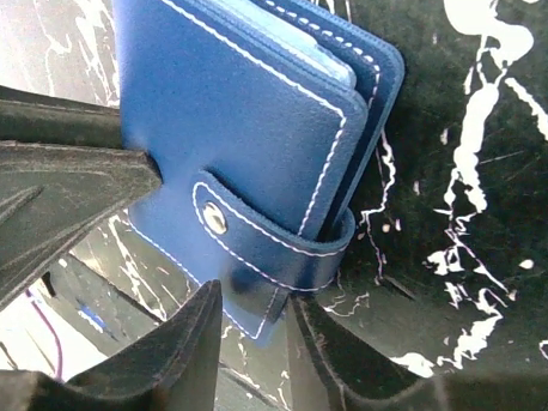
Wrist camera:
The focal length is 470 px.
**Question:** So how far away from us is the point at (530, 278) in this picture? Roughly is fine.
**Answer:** 0.10 m or so.

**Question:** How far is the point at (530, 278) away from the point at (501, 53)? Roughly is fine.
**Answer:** About 0.05 m apart.

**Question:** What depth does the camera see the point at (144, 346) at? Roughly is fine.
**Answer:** Roughly 0.09 m.

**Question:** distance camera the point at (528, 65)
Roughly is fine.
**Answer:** 0.08 m or so.

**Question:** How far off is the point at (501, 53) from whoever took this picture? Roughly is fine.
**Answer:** It's roughly 0.08 m from the lens.

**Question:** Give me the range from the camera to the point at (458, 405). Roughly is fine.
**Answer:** The depth is 0.03 m.

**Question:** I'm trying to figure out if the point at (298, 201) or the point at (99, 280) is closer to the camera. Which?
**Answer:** Looks like the point at (298, 201).

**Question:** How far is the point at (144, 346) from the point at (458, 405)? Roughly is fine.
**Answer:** 0.07 m

